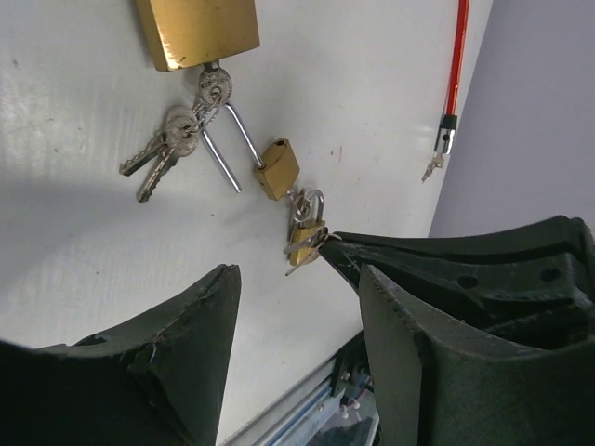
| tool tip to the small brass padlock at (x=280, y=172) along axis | 86mm |
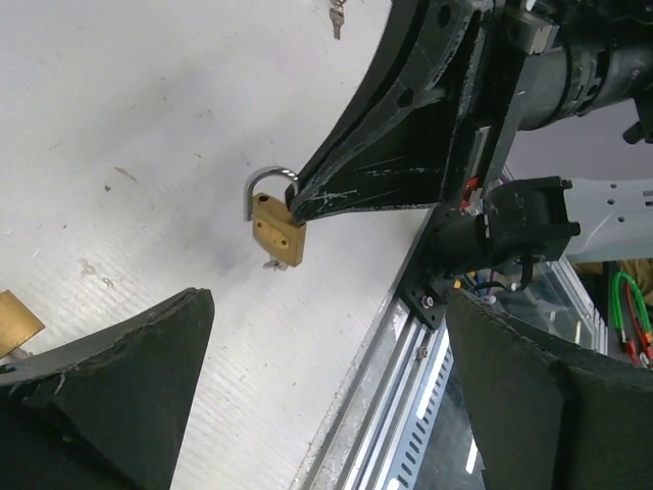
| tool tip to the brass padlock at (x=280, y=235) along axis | 66mm |
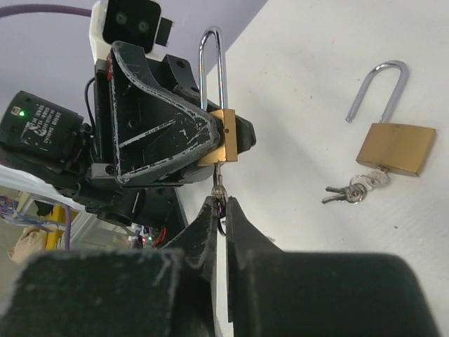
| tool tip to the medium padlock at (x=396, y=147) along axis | 96mm |
